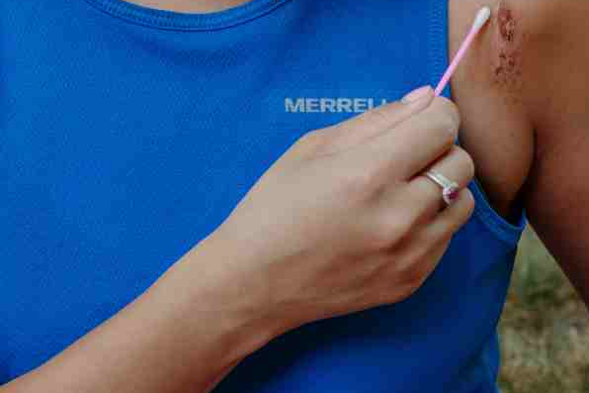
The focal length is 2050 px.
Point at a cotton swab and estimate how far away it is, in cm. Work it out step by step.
Pixel: (464, 46)
Endpoints: (436, 94), (489, 8)
Span in pixels = sqrt((489 - 436)^2 + (94 - 8)^2) = 101 px
Physical span ≈ 5.6 cm
Depth = focal length * physical span / span in pixels = 2050 * 5.6 / 101 = 113.7 cm
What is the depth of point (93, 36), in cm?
113.9
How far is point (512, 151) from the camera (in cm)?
119.0
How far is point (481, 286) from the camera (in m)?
1.21
